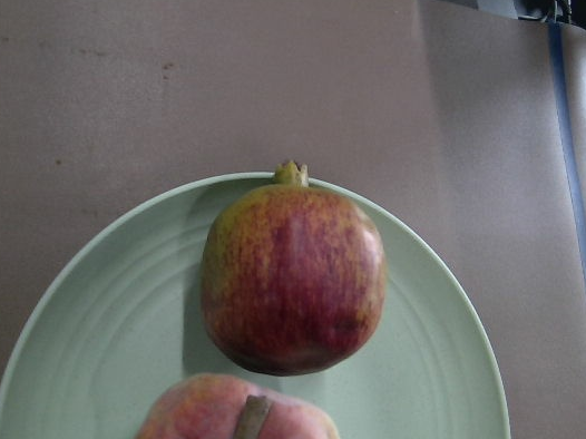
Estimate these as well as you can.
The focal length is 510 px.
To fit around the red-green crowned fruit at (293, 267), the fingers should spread 8cm.
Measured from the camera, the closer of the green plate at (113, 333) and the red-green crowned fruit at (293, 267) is the red-green crowned fruit.
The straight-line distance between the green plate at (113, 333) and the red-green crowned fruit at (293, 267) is 9cm.
